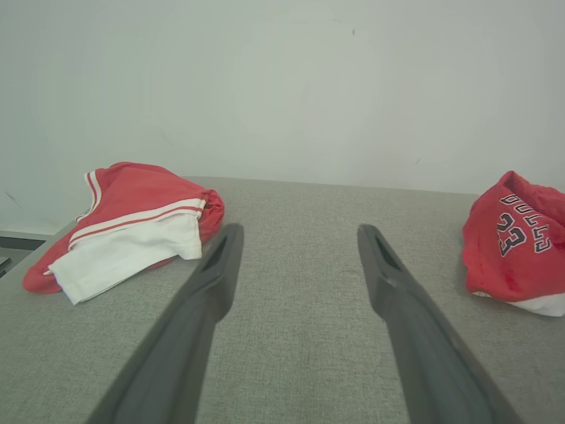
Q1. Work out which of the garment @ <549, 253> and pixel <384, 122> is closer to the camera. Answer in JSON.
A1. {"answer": "garment @ <549, 253>"}

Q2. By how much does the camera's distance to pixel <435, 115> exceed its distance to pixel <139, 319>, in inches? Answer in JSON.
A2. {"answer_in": 14.1}

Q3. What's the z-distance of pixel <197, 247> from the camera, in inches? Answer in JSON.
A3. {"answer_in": 11.1}

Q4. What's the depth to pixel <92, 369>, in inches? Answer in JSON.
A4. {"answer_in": 7.9}

